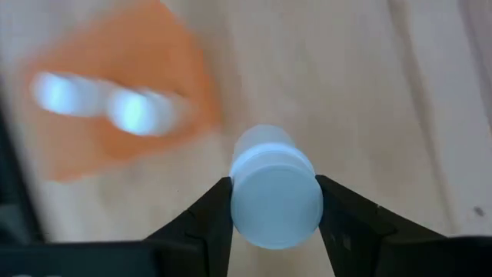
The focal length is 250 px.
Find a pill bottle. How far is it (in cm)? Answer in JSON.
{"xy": [274, 191], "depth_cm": 9.2}
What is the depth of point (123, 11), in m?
0.266
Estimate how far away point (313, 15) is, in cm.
21.4
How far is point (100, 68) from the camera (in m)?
0.286
